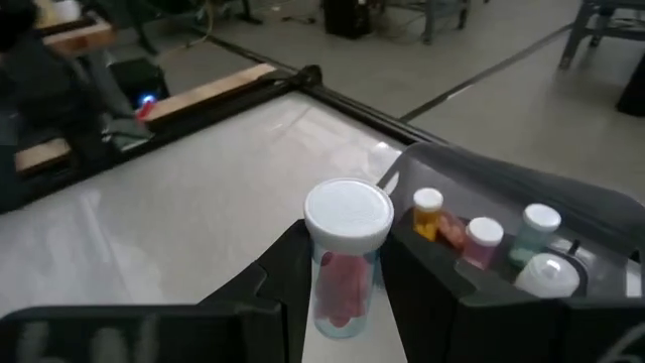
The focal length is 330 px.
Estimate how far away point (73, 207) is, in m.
0.440
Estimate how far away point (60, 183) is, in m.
0.469
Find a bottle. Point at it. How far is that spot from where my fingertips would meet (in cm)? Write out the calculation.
Where the fingertips would meet: at (352, 236), depth ~ 10.9 cm
Bottle: at (428, 198), depth ~ 29.9 cm
Forward = object depth - fingertip depth = 29.9 - 10.9 = 19.0 cm
Right of the fingertips ~ 8.8 cm
Down from the fingertips ~ -0.2 cm
Distance = sqrt(forward**2 + right**2 + down**2) = sqrt(19.0**2 + 8.8**2 + (-0.2)**2) = 20.9 cm
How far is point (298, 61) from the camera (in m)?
3.039
